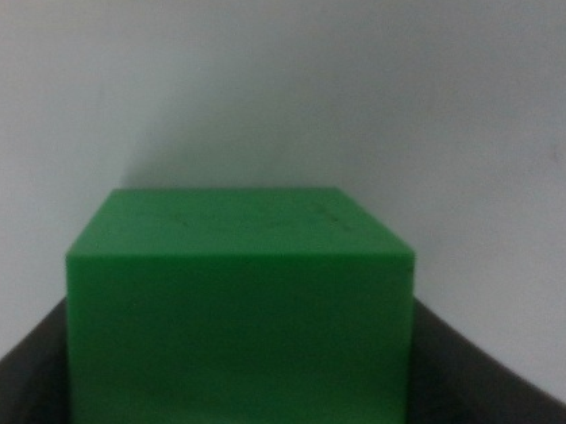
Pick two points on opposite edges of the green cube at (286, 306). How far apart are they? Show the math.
Actual size: about 5.1 cm
Edge pixels: (68, 306), (411, 306)
Size in the image = 411 - 68 = 343 px
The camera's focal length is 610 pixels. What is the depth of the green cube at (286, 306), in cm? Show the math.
Depth = focal length * actual size / size in the image = 610 * 5.1 / 343 = 9.1 cm
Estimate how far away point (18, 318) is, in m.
0.146
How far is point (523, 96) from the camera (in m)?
0.145
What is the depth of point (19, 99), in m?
0.136
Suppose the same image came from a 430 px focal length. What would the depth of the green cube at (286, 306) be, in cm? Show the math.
Depth = focal length * actual size / size in the image = 430 * 5.1 / 343 = 6.4 cm
